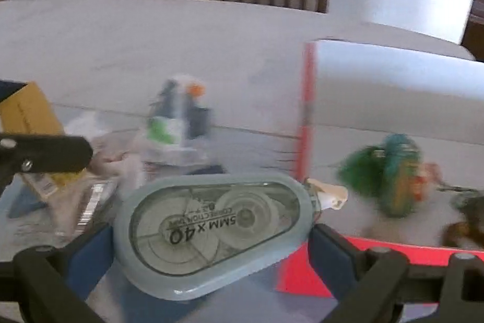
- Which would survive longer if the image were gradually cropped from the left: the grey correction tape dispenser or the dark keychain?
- The dark keychain.
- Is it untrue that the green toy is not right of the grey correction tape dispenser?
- Yes.
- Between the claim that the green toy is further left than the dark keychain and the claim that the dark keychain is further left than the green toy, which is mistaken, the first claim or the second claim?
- The second claim.
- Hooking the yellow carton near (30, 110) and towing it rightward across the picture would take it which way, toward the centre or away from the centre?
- Toward the centre.
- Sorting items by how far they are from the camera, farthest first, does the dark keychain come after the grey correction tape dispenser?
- No.
